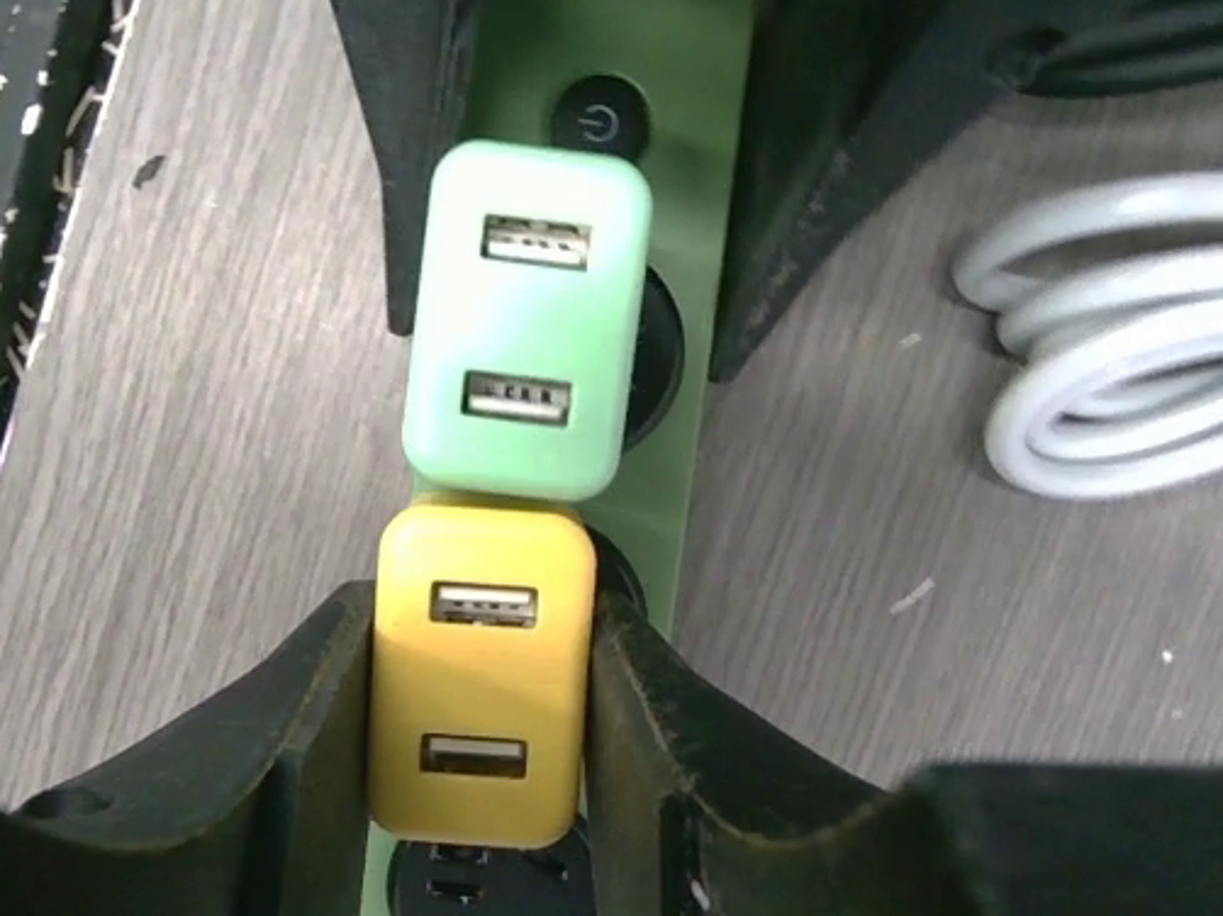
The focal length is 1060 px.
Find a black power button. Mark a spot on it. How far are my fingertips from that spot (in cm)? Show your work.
Where the fingertips would meet: at (474, 611), depth ≈ 14.9 cm
Black power button: at (598, 115), depth ≈ 16.3 cm
Forward = object depth − fingertip depth = 16.3 − 14.9 = 1.4 cm
Right of the fingertips ≈ 1.9 cm
Down from the fingertips ≈ -7.5 cm
Distance = √(forward² + right² + down²) = √(1.4² + 1.9² + (-7.5)²) = 7.9 cm
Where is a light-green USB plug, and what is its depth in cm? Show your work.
Pixel: (542, 213)
Edges: (507, 492), (548, 149)
Apparent span = √((548 − 507)² + (492 − 149)²) = 345 px
Real span ≈ 3.9 cm
Distance from the camera = focal length × real span / apparent span = 1060 × 3.9 / 345 = 12.0 cm
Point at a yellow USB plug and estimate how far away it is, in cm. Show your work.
Pixel: (483, 602)
Edges: (468, 845), (491, 504)
Apparent span = √((491 − 468)² + (845 − 504)²) = 342 px
Real span ≈ 4.0 cm
Distance from the camera = focal length × real span / apparent span = 1060 × 4.0 / 342 = 12.4 cm
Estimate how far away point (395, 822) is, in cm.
12.3
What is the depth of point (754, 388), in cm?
19.8
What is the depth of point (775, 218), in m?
0.150
